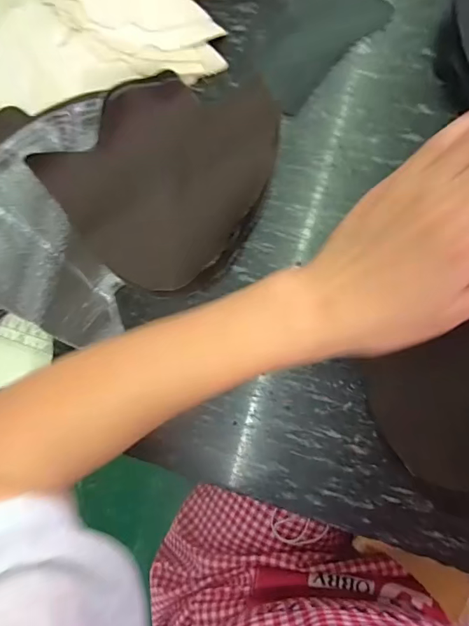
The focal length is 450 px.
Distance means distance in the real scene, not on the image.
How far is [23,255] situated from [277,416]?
0.221m

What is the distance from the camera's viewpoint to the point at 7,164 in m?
0.324

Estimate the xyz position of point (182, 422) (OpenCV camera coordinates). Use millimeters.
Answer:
(-38, 80, 318)

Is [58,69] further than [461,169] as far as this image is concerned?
Yes

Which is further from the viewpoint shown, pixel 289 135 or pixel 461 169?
pixel 289 135

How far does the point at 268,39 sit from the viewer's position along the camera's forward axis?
1.070 feet

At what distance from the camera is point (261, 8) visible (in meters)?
0.328

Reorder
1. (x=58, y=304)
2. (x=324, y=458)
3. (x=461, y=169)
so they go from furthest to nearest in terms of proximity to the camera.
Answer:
(x=58, y=304), (x=324, y=458), (x=461, y=169)

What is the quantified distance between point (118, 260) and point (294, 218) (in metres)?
0.131

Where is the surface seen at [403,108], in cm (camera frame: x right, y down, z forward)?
(11.2, -13.4, 30.6)

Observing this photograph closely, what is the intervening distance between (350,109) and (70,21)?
0.202 m

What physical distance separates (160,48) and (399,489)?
1.125 ft

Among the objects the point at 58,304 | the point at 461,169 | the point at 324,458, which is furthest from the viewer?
the point at 58,304

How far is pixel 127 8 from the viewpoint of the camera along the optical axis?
31.7 cm

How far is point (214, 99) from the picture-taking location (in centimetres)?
32.6

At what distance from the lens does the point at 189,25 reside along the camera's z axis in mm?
322

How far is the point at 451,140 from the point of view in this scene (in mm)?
226

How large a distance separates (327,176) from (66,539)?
0.889ft

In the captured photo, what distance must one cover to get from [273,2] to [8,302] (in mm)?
286

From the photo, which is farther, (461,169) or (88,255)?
(88,255)

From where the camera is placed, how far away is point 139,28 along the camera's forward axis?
1.042 ft

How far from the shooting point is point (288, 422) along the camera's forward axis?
0.308 meters

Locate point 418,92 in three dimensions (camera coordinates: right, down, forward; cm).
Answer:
(12.1, -14.4, 30.6)
